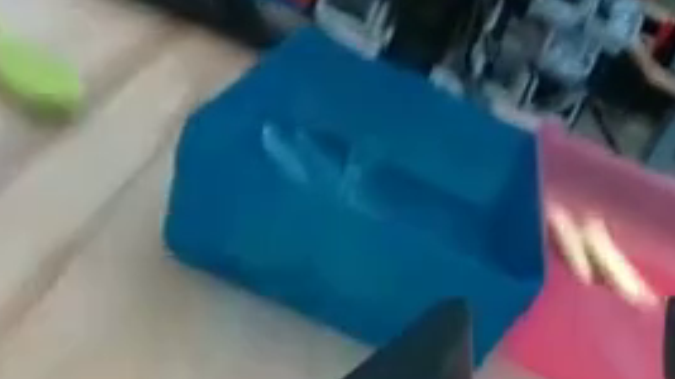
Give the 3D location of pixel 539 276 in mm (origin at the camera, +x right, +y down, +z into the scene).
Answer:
(99, 43, 392)

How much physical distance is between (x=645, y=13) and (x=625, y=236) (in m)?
1.746

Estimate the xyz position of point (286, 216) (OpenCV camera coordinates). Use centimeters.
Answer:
(-2.1, 1.2, 38.2)

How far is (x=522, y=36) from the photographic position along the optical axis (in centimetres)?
224.2

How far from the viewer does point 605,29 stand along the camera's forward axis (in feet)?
6.946

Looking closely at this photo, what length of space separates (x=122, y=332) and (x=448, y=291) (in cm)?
14.0

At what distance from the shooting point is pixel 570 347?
421 millimetres

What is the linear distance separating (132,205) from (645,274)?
15.55 inches

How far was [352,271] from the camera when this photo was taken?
1.271ft

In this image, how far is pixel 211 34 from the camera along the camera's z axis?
0.708 metres

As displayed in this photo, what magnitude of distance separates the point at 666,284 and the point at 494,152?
17.6 centimetres

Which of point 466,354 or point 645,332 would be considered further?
point 645,332

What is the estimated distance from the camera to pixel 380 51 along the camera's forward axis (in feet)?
2.363

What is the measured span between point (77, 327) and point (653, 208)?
1.548ft

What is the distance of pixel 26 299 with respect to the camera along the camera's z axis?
0.351 meters

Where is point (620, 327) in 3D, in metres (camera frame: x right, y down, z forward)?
(0.147, 0.072, 0.407)

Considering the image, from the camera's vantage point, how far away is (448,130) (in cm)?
59.9

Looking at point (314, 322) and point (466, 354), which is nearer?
point (466, 354)

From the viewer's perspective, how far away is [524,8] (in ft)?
7.182

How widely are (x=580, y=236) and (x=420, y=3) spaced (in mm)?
239
